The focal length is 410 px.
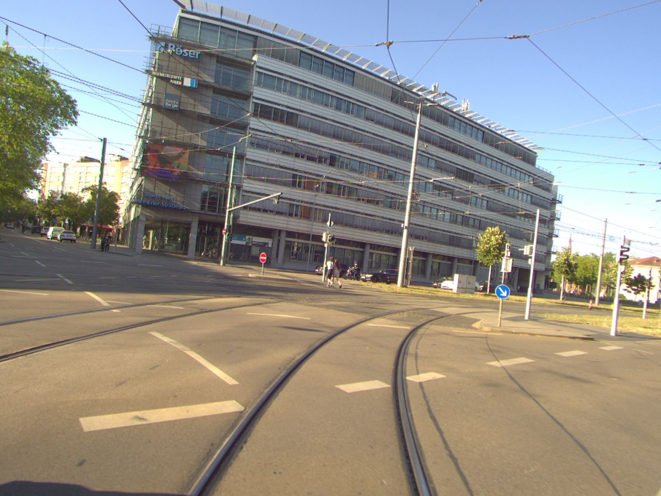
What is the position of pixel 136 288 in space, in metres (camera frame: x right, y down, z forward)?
(-6.15, 1.24, 12.74)

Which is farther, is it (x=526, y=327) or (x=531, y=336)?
(x=526, y=327)

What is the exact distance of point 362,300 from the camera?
17678mm

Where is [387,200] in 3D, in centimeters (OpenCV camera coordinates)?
(753, -607, 5429)

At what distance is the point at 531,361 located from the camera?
8018mm

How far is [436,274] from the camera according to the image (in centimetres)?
6164

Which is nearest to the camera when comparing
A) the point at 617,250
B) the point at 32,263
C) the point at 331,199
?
the point at 617,250

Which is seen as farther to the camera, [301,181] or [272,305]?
[301,181]

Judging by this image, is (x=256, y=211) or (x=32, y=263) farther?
(x=256, y=211)

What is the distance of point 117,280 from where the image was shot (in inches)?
564

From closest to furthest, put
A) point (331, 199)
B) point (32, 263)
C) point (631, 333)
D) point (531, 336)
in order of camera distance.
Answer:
point (531, 336) < point (631, 333) < point (32, 263) < point (331, 199)

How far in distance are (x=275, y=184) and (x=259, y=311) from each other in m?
35.9

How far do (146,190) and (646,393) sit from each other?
4358cm

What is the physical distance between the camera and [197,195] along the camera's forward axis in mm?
43124

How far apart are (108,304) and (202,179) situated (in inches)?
1392

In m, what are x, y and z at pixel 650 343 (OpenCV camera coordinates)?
(10.83, 3.11, 14.05)

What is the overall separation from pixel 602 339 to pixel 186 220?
131 ft

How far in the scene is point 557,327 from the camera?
15.0m

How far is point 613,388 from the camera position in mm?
6543

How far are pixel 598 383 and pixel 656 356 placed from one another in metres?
6.16

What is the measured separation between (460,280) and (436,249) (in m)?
24.9

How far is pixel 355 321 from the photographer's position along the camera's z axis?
35.9 ft

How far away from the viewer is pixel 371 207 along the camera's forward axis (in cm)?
5186
